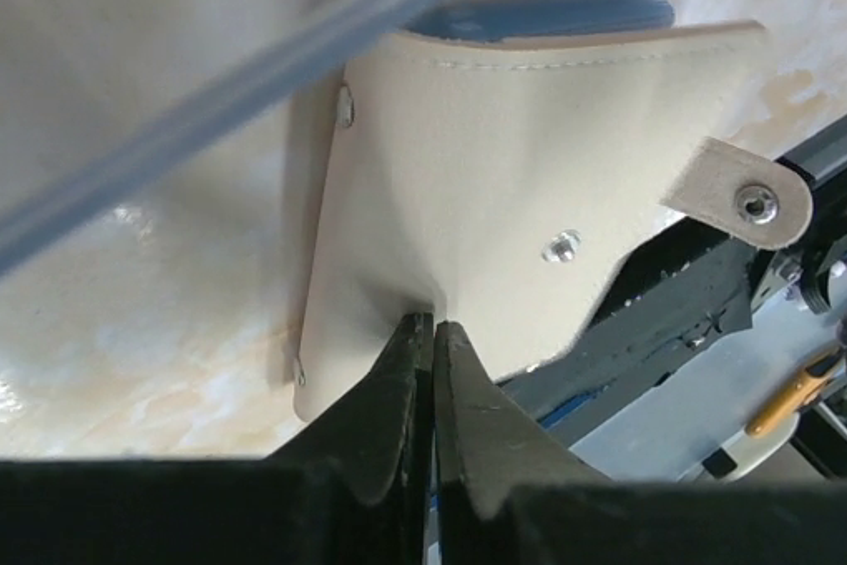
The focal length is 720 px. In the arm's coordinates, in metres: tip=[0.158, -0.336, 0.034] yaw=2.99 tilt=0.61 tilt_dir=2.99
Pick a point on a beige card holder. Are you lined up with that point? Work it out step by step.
Beige card holder: at (518, 147)
Spot straight below the gripper: (376, 273)
Error right in the picture: about 0.015 m
Error up in the picture: about 0.049 m
Picture right, in the arm's axes = (cos(yaw), sin(yaw)) = (cos(2.99), sin(2.99)) = (-0.989, 0.151)
Picture up, in the arm's axes = (-sin(yaw), cos(yaw)) = (-0.151, -0.989)
Move = error right * picture right + error up * picture up = 0.015 * (-0.989, 0.151) + 0.049 * (-0.151, -0.989) = (-0.022, -0.046) m
New position = tip + move = (0.158, -0.336) + (-0.022, -0.046) = (0.136, -0.382) m
Length of the move = sqrt((-0.022)^2 + (-0.046)^2) = 0.051 m
Lined up (within 0.02 m)? 0.051 >= 0.02, so no
